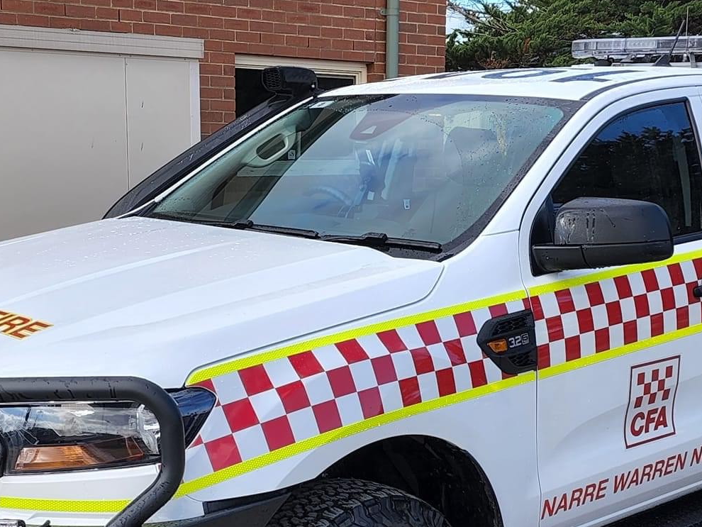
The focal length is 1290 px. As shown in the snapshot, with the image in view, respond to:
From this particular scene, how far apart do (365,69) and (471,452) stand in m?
7.17

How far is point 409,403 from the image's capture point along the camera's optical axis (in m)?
3.06

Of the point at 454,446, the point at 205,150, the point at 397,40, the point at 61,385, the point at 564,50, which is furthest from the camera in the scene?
the point at 564,50

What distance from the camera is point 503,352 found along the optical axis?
10.8 ft

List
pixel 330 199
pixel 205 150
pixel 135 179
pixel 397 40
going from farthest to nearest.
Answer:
1. pixel 397 40
2. pixel 135 179
3. pixel 205 150
4. pixel 330 199

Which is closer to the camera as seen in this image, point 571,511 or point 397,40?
point 571,511

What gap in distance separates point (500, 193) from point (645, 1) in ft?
62.2

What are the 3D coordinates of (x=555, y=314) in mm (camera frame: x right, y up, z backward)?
(550, -138, -3449)

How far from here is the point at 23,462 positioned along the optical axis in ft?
8.88

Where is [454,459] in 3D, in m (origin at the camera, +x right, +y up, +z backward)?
(0.27, -0.50, -3.28)

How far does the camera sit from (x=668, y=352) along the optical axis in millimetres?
3787

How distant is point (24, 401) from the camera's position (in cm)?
268

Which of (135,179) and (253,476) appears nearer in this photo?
(253,476)

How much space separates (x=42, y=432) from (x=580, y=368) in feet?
4.93

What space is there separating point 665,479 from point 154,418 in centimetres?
185

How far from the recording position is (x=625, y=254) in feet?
11.0

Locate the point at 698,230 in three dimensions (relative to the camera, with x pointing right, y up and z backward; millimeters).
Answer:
(1092, 102, -4037)

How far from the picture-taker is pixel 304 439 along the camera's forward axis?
9.39 ft

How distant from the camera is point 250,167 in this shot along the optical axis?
14.2ft

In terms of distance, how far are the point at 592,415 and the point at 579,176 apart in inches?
27.2

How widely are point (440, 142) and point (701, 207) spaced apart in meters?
0.88

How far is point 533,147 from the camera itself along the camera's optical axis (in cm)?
370

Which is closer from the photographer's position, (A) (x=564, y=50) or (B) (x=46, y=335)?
(B) (x=46, y=335)
